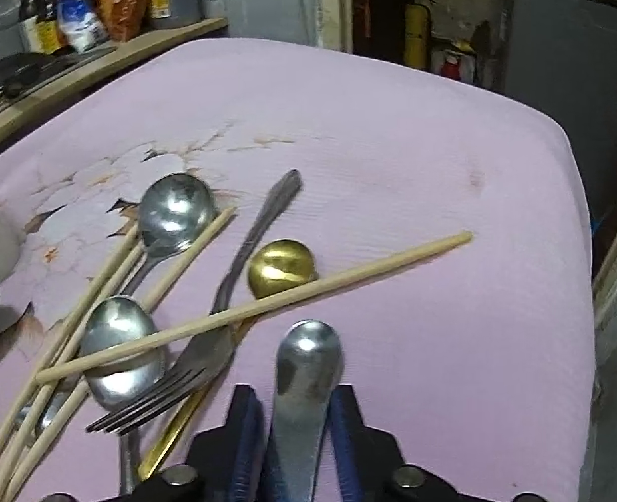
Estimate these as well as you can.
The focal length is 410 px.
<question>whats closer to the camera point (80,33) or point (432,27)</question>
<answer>Point (80,33).</answer>
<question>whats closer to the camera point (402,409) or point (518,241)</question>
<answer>Point (402,409).</answer>
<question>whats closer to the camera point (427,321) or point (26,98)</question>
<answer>Point (427,321).</answer>
